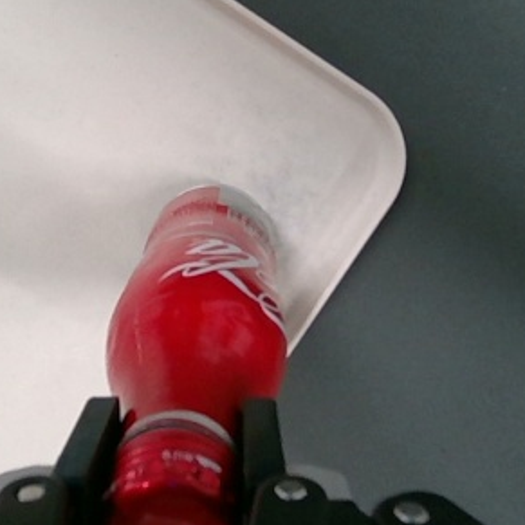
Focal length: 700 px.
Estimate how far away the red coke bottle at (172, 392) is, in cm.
16.4
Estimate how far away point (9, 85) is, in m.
0.309
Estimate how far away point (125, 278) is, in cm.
31.7
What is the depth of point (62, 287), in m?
0.317
